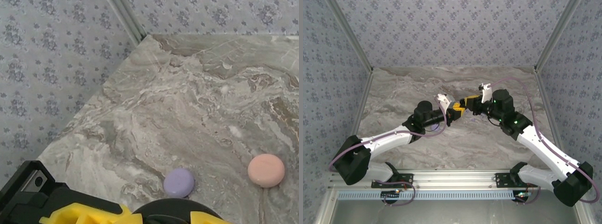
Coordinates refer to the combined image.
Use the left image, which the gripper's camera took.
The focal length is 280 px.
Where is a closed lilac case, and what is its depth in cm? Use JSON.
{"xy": [179, 183], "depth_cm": 43.2}
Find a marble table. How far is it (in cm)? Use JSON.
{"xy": [220, 108], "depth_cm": 51.9}
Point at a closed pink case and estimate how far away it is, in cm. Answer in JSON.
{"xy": [266, 170], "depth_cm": 38.1}
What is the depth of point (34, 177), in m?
0.16
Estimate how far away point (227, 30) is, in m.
0.68
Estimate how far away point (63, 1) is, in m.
0.71
